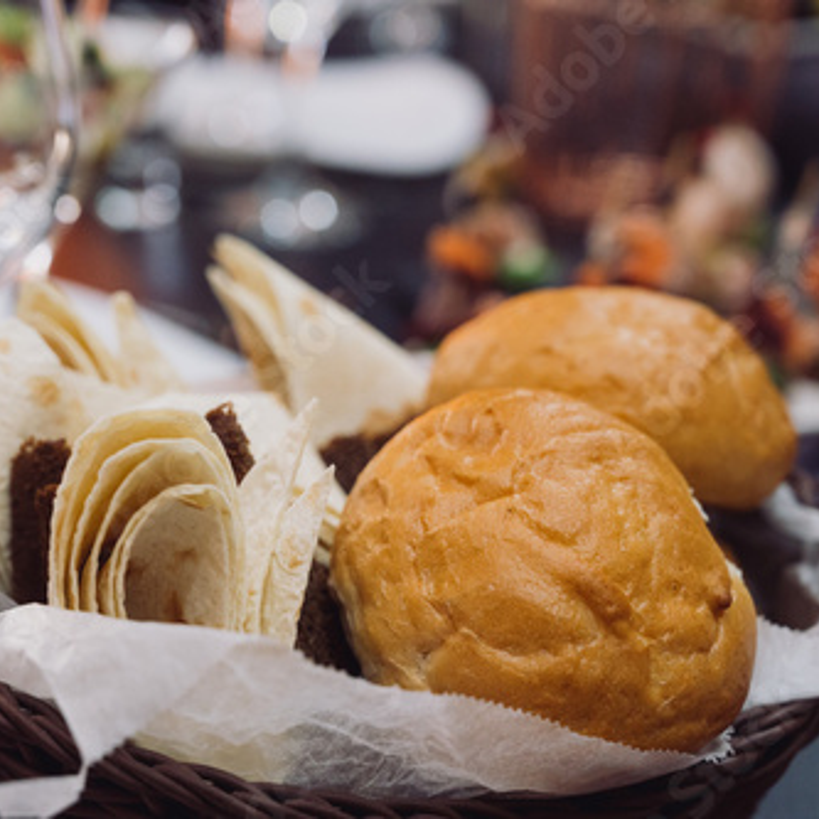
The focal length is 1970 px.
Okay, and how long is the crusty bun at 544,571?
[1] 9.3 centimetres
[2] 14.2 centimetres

[1]

